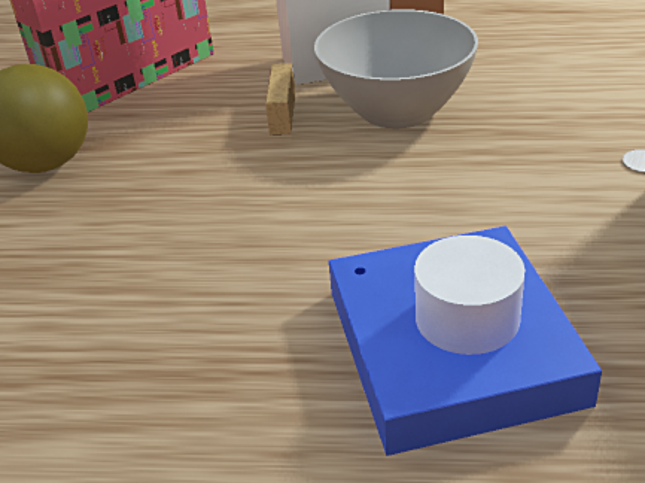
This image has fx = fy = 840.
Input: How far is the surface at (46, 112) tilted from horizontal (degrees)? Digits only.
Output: 63
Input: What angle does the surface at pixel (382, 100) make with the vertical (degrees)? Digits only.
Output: 25
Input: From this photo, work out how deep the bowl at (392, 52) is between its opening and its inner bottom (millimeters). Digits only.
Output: 44
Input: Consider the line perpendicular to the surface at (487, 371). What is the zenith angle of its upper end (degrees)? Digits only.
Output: 0
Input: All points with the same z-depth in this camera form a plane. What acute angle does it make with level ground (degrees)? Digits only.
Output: 53
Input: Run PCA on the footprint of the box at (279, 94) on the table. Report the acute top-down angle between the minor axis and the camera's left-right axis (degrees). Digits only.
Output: 5
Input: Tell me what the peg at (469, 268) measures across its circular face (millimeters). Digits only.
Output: 47
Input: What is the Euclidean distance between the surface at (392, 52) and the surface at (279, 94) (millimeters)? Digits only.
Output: 95
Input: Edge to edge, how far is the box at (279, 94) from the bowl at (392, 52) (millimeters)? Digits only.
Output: 25
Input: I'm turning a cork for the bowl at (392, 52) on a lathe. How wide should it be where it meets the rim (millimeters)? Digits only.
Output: 102
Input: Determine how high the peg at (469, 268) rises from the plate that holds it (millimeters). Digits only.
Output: 28
